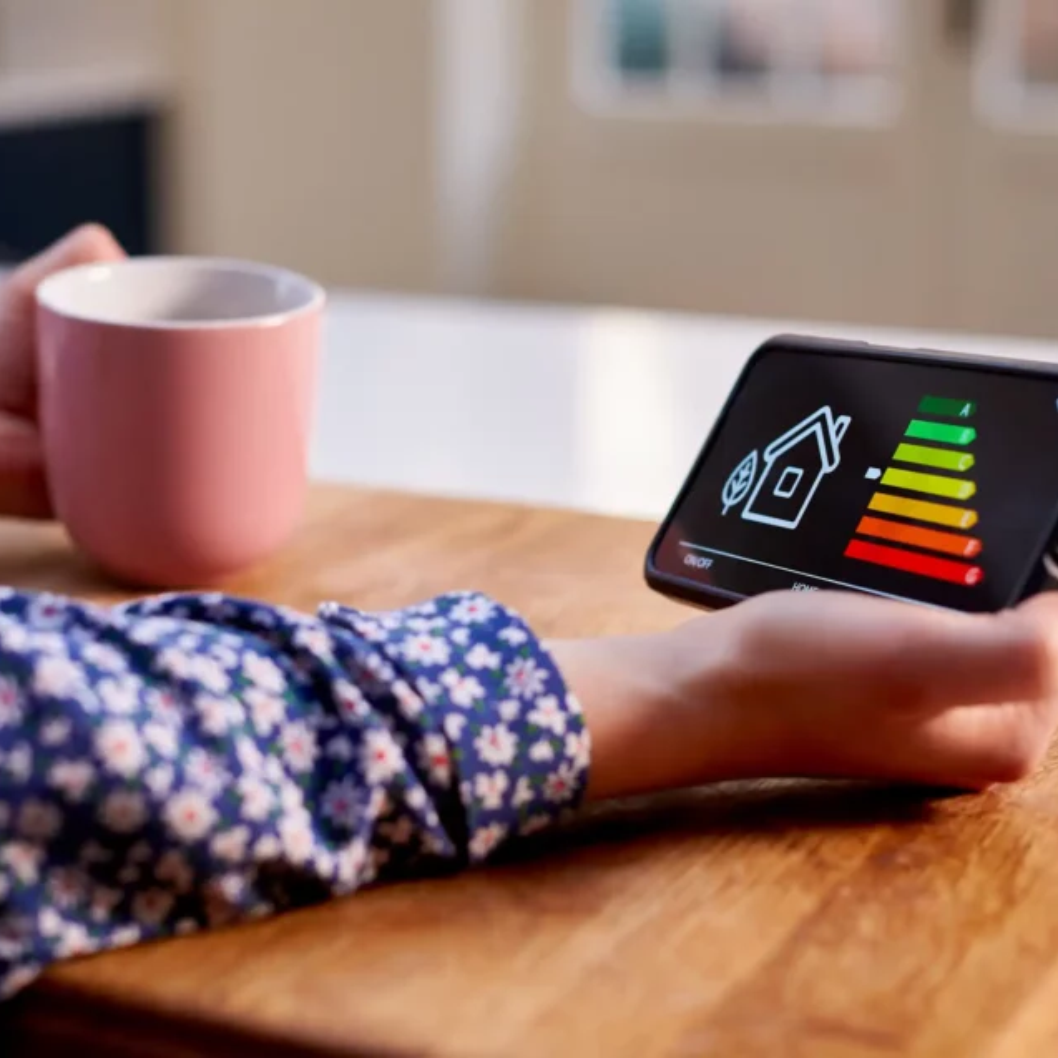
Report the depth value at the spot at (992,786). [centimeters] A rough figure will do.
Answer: I'd say 76 centimeters.
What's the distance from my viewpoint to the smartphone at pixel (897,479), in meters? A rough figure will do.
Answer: It's roughly 0.78 meters from the lens.
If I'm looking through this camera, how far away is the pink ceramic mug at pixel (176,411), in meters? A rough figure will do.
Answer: It's about 0.89 meters away.
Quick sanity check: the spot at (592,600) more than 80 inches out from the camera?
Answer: no
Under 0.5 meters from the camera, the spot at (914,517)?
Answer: no
